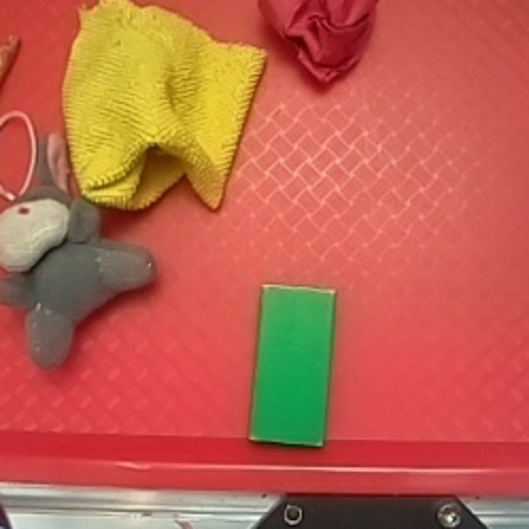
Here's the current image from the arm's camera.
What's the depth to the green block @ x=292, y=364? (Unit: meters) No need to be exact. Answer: 0.28
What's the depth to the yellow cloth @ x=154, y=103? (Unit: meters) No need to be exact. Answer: 0.26
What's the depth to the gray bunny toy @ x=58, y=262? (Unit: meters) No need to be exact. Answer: 0.27
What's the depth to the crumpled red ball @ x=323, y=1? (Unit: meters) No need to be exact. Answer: 0.27
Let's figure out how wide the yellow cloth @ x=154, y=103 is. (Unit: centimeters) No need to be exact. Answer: 7
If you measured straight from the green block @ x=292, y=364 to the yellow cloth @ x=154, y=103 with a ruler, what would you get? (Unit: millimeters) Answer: 113
